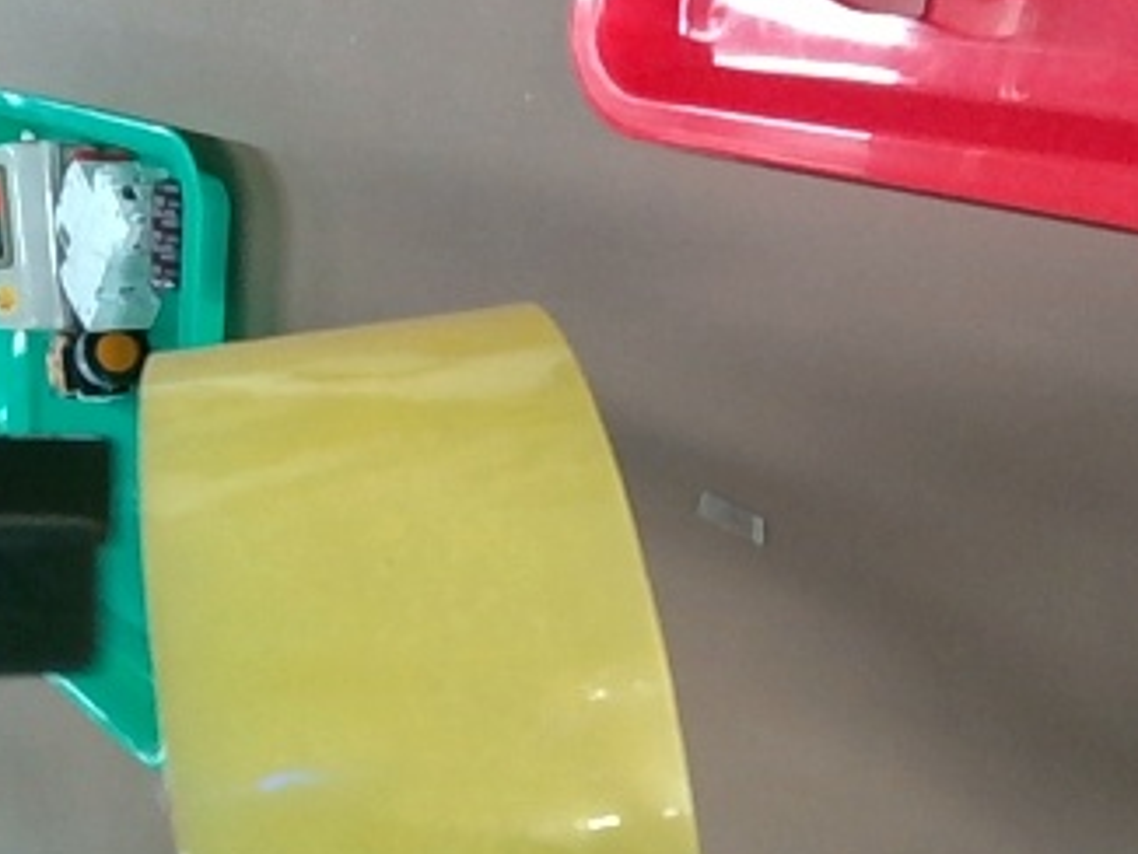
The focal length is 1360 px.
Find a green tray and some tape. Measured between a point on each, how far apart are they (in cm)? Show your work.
Green tray: pixel (12, 400), depth ≈ 82.3 cm
Tape: pixel (432, 796), depth ≈ 11.9 cm
Difference across the image ≈ 33.7 cm
Depth difference = 82.3 − 11.9 = 70.4 cm
Straight-line distance = √(difference across the image² + depth difference²) = √(33.7² + 70.4²) = 78.1 cm
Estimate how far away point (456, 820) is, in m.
0.119
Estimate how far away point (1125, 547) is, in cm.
35.4
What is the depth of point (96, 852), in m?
0.846
